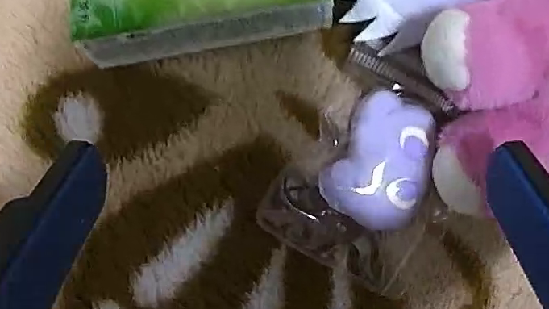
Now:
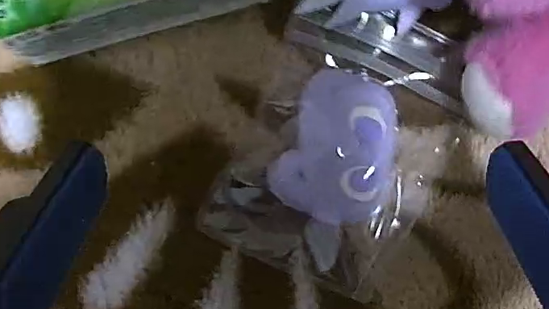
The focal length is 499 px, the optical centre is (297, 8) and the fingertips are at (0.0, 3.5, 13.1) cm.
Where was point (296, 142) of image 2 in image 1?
[347, 154]
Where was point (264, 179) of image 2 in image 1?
[316, 186]
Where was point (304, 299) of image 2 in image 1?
[340, 296]
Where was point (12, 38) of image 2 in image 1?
[89, 41]
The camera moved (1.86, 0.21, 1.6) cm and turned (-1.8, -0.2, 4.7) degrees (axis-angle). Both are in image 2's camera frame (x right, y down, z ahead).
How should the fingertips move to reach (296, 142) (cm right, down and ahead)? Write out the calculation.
Match in image 1: (347, 154)
Lens distortion: small
With the camera's turn undone = (347, 154) rotated by (1.8, 0.2, -4.7) degrees = (359, 133)
Shift in x = 359 - 296 = 63 px
Pixels from centre = 359 - 297 = 62 px
Depth = (focal length · move right - pixels from centre · move ahead) / shift = (499 · 1.86 - 62 · 1.6) / 63 = (928.14 - 99.2) / 63 = 828.94 / 63 = 13.2 cm
Right of the camera = (x - centre x) · depth / focal length = (296 - 297) · 13.2 / 499 = 0.0 cm
Down from the camera = (y - centre y) · depth / focal length = (142 - 8) · 13.2 / 499 = 3.5 cm
Offset = (right, down, depth) - fingertips = (0.0, 3.5, 13.2) - (0.0, 3.5, 13.1) = (0.0, 0.0, 0.1) cm
Between the fingers? yes
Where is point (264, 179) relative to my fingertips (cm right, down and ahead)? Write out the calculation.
Match in image 1: (316, 186)
Lens distortion: small
With the camera's turn undone = (316, 186) rotated by (1.8, 0.2, -4.7) degrees = (331, 166)
Shift in x = 331 - 264 = 67 px
Pixels from centre = 331 - 297 = 34 px
Depth = (focal length · move right - pixels from centre · move ahead) / shift = (499 · 1.86 - 34 · 1.6) / 67 = (928.14 - 54.4) / 67 = 873.74 / 67 = 13.0 cm
Right of the camera ≈ -0.9 cm
Down from the camera ≈ 4.7 cm
Offset = (right, down, depth) - fingertips = (-0.9, 4.7, 13.0) - (0.0, 3.5, 13.1) = (-0.9, 1.2, -0.1) cm
Between the fingers? maybe
